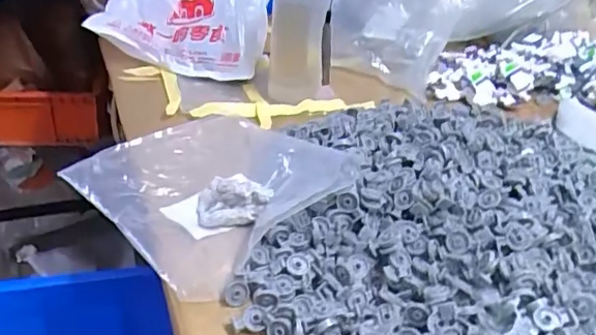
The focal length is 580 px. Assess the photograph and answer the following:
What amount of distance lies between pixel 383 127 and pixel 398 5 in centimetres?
31.0

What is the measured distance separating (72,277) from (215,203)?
32.1 cm

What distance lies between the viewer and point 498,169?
57.4cm

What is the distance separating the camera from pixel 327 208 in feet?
1.650

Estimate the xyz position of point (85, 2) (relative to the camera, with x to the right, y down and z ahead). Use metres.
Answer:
(-0.369, -0.286, 1.004)

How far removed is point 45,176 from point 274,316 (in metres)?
1.182

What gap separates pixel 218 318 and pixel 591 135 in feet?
1.833

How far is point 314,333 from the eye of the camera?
42.4cm

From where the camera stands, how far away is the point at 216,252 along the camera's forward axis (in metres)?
0.497

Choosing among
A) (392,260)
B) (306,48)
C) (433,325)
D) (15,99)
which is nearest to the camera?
(433,325)

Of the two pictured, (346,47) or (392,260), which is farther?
(346,47)

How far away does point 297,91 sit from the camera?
77.2 centimetres

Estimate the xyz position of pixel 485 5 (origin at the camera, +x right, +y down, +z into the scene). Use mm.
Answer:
(268, -231, 839)

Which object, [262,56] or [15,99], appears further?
[15,99]

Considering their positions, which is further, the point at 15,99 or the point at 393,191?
the point at 15,99

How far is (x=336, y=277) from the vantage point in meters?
0.467

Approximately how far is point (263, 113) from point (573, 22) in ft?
1.762

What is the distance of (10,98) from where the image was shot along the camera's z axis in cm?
110.0

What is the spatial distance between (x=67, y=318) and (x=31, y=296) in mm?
57

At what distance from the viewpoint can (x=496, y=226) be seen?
19.60 inches

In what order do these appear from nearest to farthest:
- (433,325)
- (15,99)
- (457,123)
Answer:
1. (433,325)
2. (457,123)
3. (15,99)

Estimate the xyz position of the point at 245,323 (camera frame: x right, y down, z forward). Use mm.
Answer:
(-39, 117, 431)

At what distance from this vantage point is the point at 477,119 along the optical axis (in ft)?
2.091
